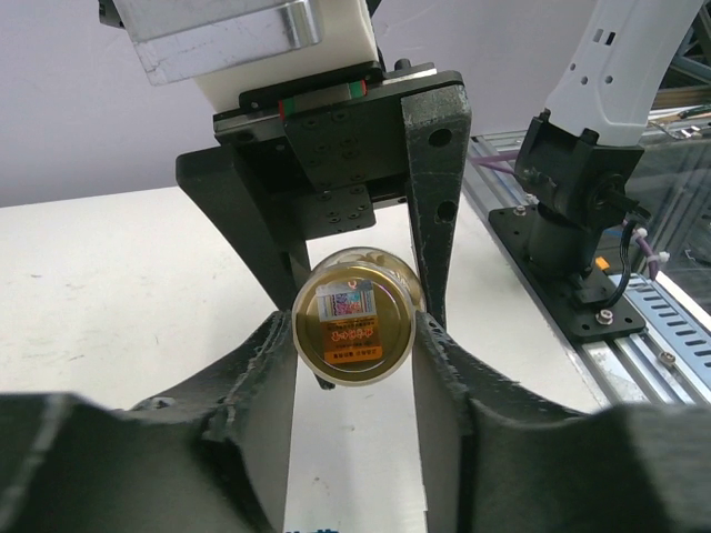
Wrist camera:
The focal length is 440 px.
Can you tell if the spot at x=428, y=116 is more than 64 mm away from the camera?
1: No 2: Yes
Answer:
2
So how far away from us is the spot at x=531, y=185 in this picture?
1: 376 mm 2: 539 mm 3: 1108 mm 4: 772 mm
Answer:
1
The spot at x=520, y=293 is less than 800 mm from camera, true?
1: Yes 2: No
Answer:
1
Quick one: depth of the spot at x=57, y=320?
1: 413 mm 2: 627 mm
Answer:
1
